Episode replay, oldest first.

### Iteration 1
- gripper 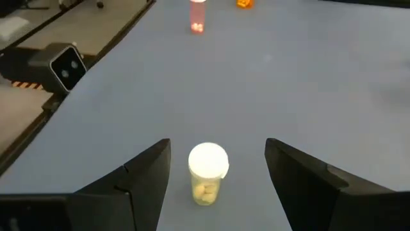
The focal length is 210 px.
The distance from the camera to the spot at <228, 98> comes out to 0.26m.
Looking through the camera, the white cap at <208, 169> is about 0.13m away.
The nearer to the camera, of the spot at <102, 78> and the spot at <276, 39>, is the spot at <102, 78>.

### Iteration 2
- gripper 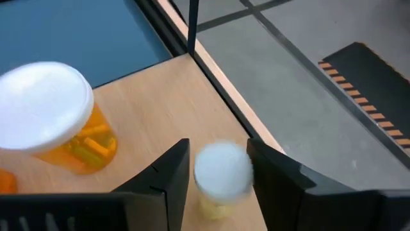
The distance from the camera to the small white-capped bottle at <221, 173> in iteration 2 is 0.09m.
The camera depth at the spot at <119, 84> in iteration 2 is 0.18m.
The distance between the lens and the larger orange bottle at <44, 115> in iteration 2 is 0.09m.
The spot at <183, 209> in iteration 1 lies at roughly 0.17m from the camera.
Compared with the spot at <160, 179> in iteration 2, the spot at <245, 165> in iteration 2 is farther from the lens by 0.03m.
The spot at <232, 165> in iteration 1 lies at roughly 0.20m from the camera.
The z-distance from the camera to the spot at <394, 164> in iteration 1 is 0.21m.
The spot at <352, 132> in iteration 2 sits 1.23m from the camera.
